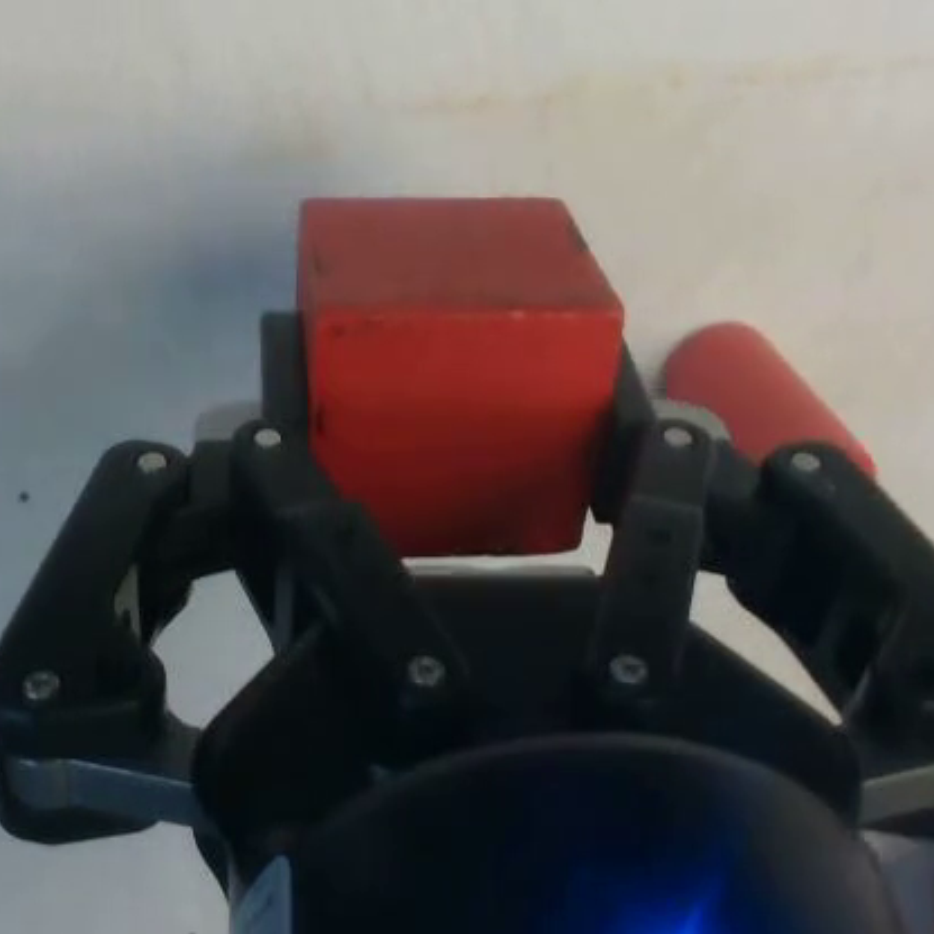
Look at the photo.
Q: First claim: the red cube at (456,371) is not nearer the camera than the red cylinder at (757,391). Second claim: the red cylinder at (757,391) is not nearer the camera than the red cube at (456,371). Which is accurate, the second claim or the first claim?
A: The second claim
Q: If the arm on the image's right takes whichever of the two is further right, which does it take, the red cylinder at (757,391) or the red cube at (456,371)?
A: The red cylinder
Q: Sweeping the red cube at (456,371) farther from the red cylinder at (757,391): fingers go on which side of the red cube at (456,371), right or left, in the camera view?
A: Right
Q: A rangefinder aimed at the red cylinder at (757,391) accidentally measured the red cube at (456,371) instead. Is the resulting reading for the red cylinder at (757,391) too low or too high?
A: Too low
